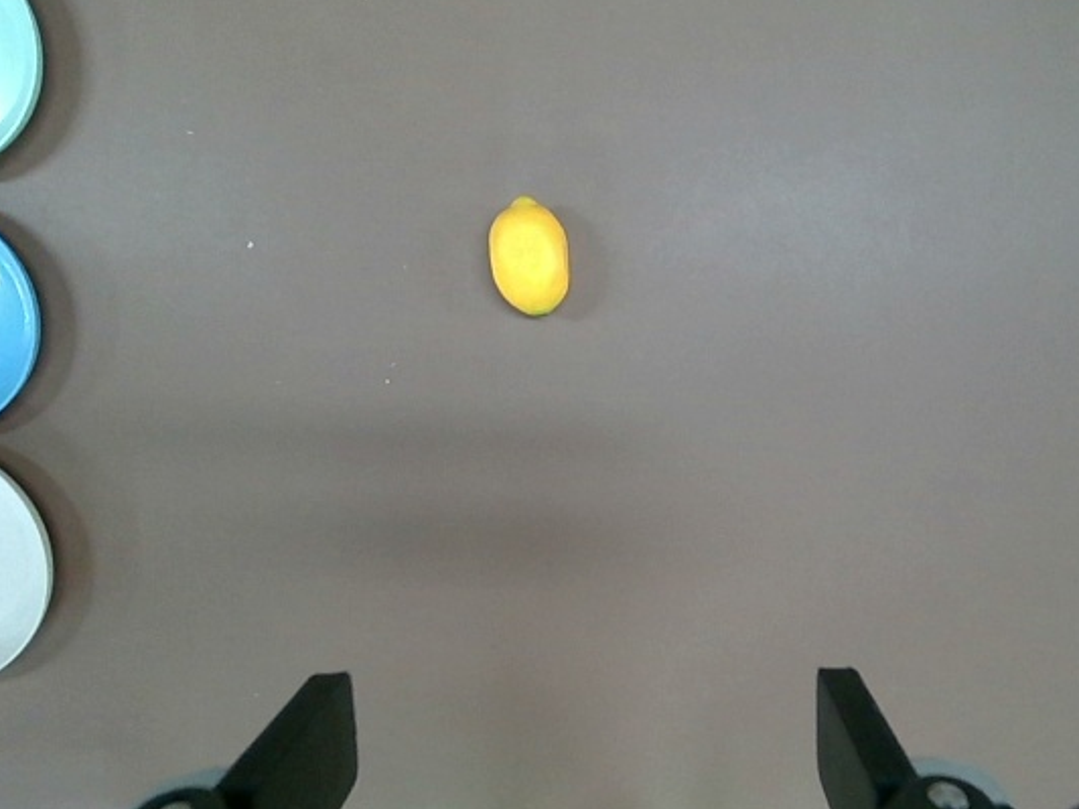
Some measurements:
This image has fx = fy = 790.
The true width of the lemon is 59 mm.
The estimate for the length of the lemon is 90 mm.
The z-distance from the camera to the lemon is 592 mm.
